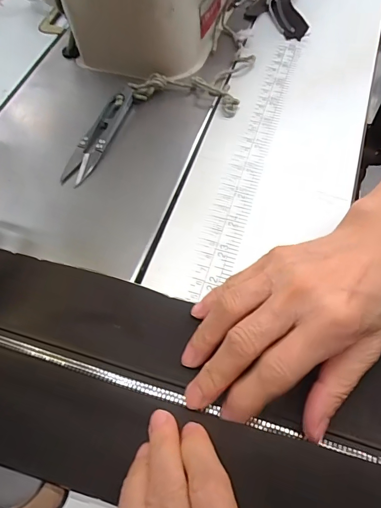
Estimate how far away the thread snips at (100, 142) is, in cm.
31.8
